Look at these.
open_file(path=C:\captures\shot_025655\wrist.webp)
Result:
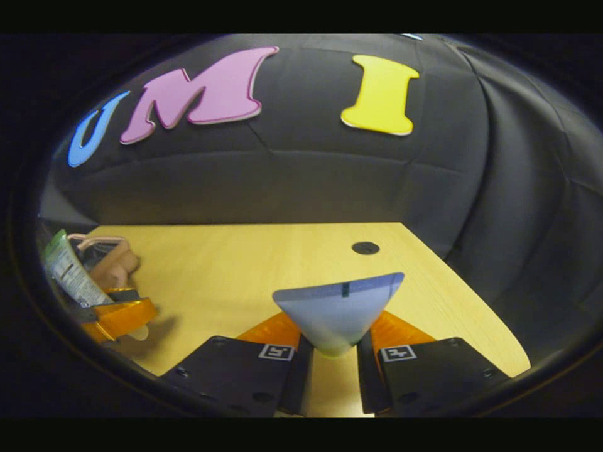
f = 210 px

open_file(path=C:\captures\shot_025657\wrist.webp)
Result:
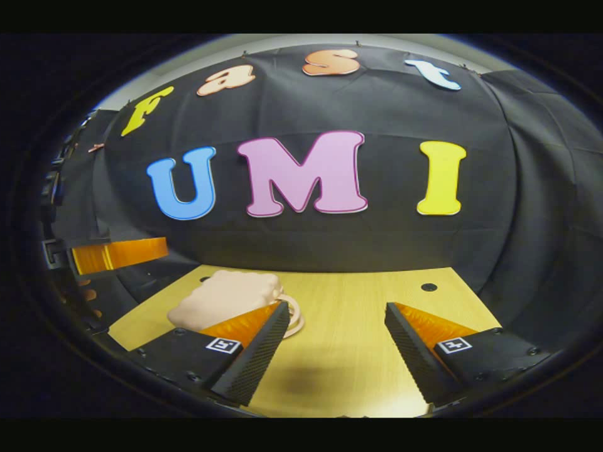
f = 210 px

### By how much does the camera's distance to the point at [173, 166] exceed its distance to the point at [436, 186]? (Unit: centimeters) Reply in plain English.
It's 8.5 centimetres farther away.

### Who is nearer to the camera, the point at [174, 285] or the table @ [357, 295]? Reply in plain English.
Looks like the table @ [357, 295].

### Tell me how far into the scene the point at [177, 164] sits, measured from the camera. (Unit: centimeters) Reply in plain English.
Approximately 59.7 centimetres.

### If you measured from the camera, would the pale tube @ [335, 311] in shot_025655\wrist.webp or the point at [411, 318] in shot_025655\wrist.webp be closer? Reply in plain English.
The pale tube @ [335, 311] in shot_025655\wrist.webp is nearer.

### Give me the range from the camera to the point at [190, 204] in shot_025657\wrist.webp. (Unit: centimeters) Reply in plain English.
Maybe 64.9 centimetres.

